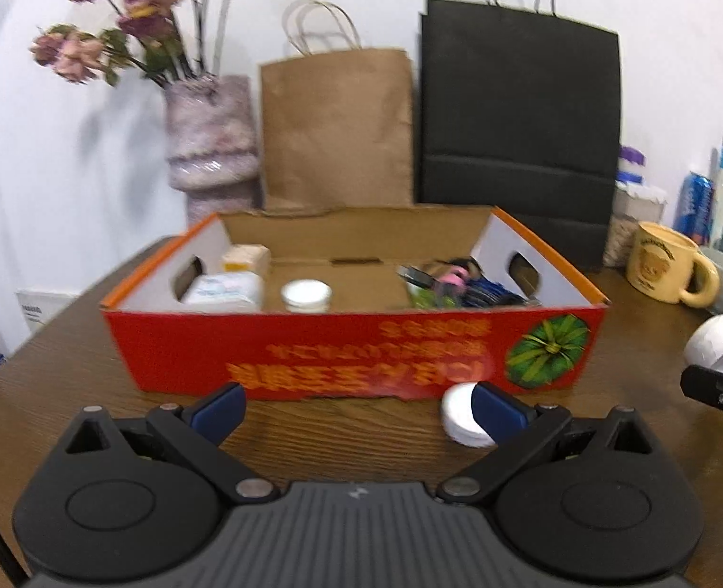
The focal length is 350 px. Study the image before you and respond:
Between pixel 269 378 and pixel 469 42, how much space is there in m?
0.392

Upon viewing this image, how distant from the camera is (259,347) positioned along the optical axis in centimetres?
19.3

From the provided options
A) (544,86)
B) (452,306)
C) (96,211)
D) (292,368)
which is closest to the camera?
(292,368)

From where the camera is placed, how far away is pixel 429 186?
39.0 cm

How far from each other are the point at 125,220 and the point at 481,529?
0.747 meters

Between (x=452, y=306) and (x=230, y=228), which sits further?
(x=230, y=228)

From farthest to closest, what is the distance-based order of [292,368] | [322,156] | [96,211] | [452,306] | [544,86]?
[96,211] → [322,156] → [544,86] → [452,306] → [292,368]

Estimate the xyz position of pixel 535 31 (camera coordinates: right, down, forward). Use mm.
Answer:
(202, -305, 288)

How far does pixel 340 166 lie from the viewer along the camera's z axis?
42.9cm

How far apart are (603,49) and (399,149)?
0.306 m

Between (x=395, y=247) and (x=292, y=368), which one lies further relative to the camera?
(x=395, y=247)

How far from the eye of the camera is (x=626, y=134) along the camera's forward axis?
411 mm

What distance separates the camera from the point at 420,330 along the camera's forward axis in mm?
188

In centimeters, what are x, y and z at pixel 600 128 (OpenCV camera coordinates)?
(28.9, -20.1, 32.1)

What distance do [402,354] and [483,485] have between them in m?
0.136

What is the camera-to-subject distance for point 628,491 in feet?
0.151

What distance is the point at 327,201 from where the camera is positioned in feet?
1.481

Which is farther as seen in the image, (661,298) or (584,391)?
(661,298)

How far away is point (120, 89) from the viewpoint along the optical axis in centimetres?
45.7

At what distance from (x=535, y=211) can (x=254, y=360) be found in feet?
1.174

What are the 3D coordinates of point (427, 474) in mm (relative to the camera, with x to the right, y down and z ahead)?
(35, 96, 168)

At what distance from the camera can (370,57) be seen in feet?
1.229

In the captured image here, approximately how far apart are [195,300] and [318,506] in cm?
23.1
